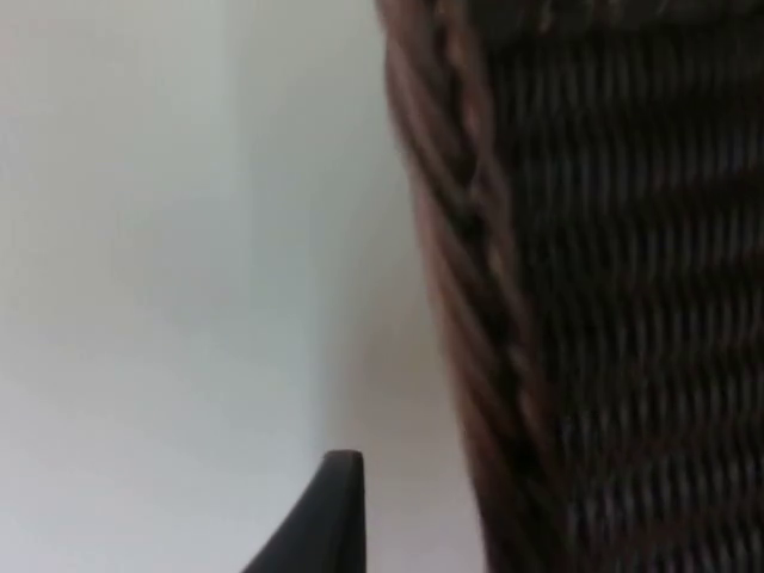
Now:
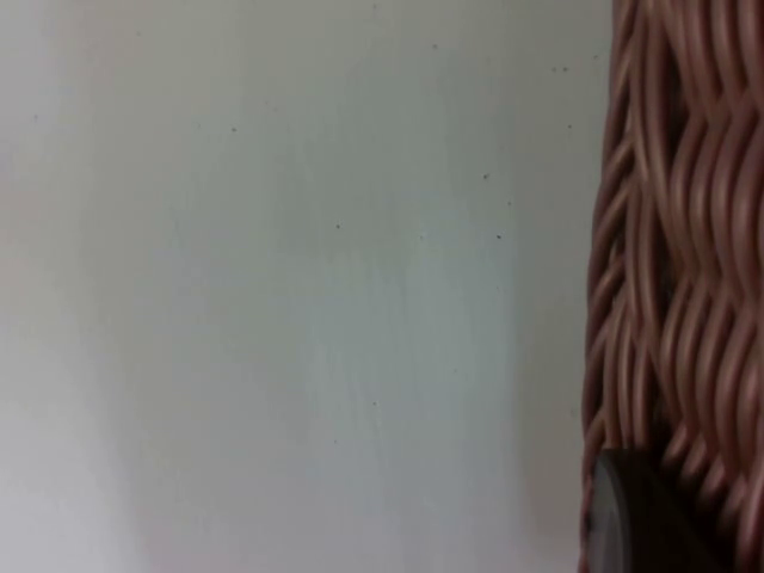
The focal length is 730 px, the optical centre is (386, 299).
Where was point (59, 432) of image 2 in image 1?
out of view
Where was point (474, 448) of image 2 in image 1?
out of view
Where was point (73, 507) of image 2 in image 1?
out of view
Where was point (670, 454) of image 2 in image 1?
moved
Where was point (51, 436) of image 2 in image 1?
out of view
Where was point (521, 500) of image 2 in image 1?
out of view
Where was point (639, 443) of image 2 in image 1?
moved
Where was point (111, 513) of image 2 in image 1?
out of view
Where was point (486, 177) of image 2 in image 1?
out of view
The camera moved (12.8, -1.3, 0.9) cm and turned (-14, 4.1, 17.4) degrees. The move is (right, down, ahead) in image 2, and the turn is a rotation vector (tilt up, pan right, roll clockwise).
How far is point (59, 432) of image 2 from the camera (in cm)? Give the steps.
In image 1: out of view, so can't triangulate
Estimated depth ≈ 20.5 cm
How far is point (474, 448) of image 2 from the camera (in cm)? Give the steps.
In image 1: out of view, so can't triangulate
Estimated depth ≈ 25.6 cm
